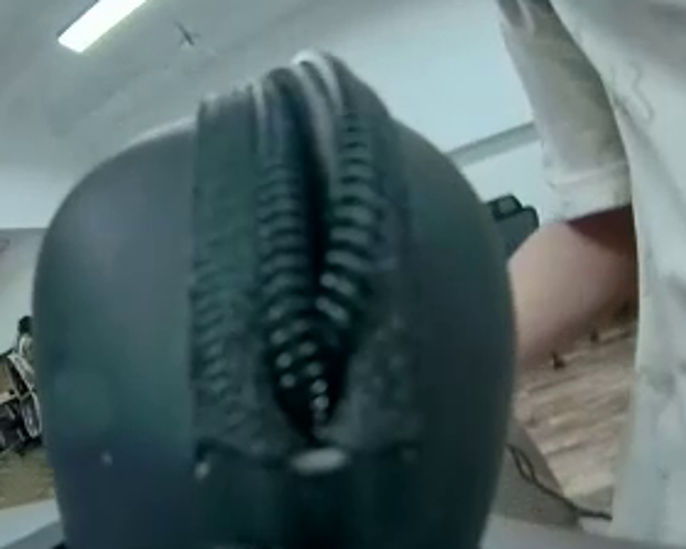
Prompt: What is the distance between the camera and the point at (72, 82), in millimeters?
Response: The depth is 2445mm.

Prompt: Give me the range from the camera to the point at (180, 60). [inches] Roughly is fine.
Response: I'd estimate 107in.

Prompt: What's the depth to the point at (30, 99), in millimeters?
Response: Looks like 2303mm.

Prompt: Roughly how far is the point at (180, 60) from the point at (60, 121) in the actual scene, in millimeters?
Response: Estimated: 1336mm.

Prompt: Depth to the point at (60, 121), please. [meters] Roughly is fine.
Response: It's 2.71m away.

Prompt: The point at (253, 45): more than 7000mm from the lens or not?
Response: No

